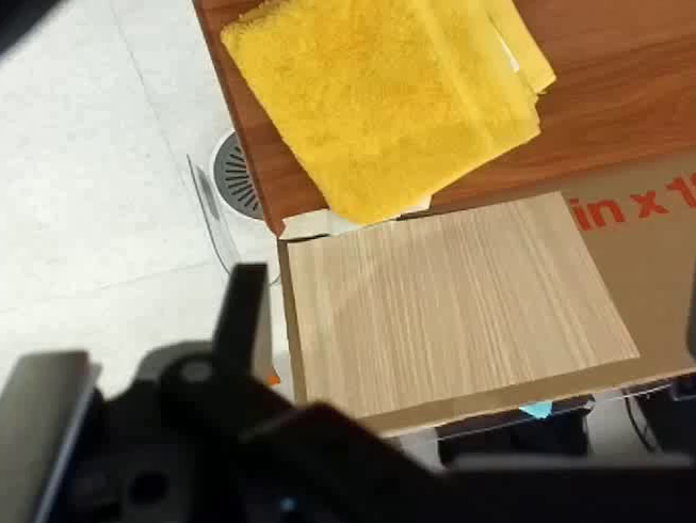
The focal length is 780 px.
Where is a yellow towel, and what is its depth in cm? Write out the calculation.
Position in the image: (393, 93)
Edge pixels: (282, 136), (513, 5)
Apparent size = sqrt((513 - 282)^2 + (136 - 5)^2) = 266 px
Real size: about 17.5 cm
Depth = focal length * real size / apparent size = 780 * 17.5 / 266 = 51.3 cm
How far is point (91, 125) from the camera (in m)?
1.417
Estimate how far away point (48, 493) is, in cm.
8.9
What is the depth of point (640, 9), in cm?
52.8
